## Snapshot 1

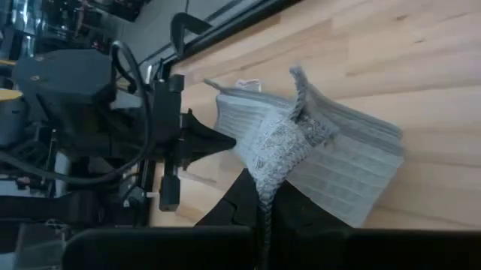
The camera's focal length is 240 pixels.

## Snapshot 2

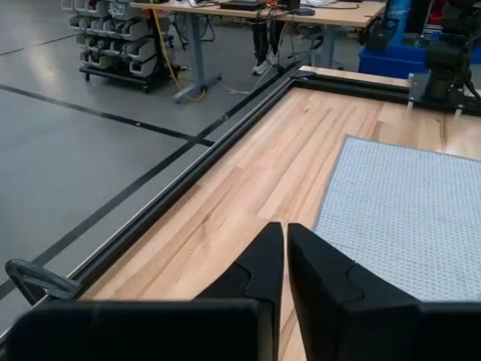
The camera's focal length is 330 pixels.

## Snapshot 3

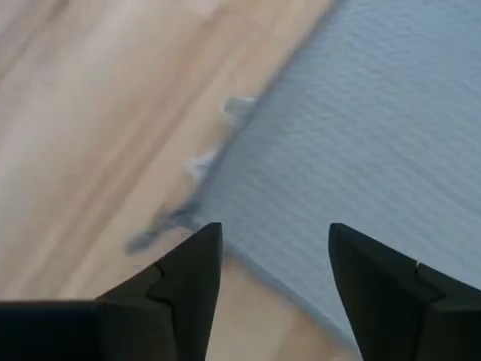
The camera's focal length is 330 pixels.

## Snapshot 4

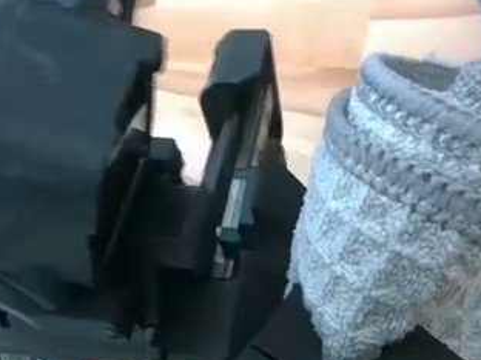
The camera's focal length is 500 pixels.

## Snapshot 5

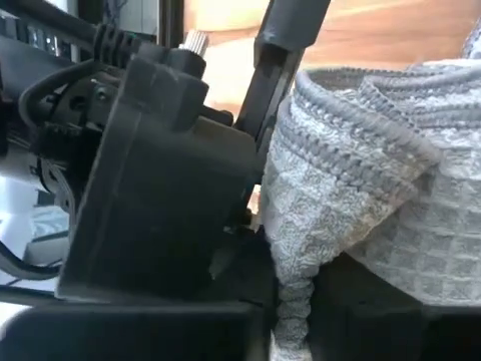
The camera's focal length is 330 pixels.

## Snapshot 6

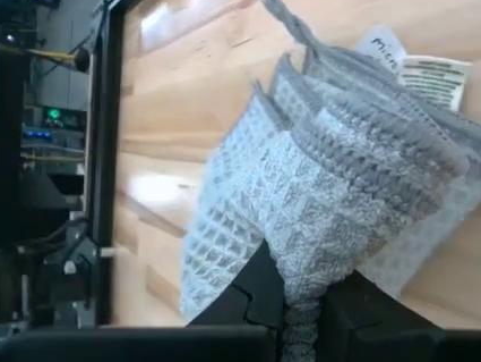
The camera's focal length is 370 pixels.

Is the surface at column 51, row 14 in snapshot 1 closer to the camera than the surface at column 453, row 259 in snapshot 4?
nope
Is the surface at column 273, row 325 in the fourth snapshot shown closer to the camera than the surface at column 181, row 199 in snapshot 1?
yep
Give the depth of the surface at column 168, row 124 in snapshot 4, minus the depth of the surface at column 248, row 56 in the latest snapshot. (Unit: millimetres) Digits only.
157
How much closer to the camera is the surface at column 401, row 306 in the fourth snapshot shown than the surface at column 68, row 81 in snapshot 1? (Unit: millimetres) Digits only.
154
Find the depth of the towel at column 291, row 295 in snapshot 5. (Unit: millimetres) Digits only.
77
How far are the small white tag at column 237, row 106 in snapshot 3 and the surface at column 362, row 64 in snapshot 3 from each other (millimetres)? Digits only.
76
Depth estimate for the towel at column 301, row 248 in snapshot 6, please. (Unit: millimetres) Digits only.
78
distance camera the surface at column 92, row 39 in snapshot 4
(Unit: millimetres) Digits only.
117
